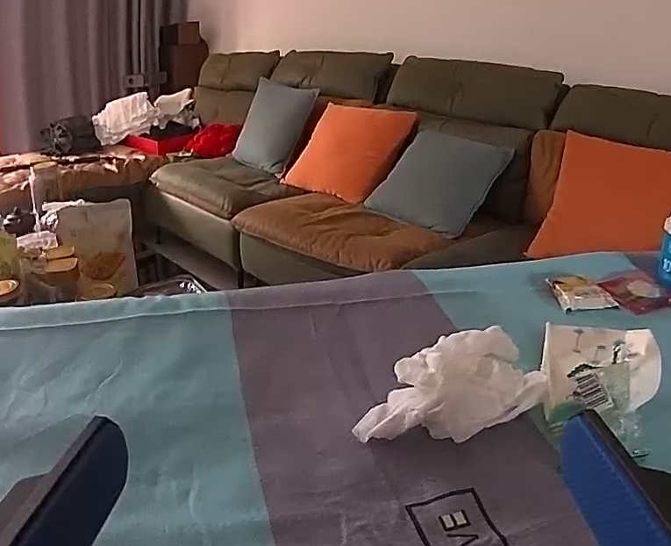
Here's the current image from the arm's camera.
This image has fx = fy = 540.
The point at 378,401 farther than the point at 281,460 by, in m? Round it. 0.05
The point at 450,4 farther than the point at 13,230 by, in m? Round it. 0.68
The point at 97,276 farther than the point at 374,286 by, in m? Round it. 0.59
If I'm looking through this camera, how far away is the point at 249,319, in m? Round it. 0.41
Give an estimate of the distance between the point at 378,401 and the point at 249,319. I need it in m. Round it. 0.13
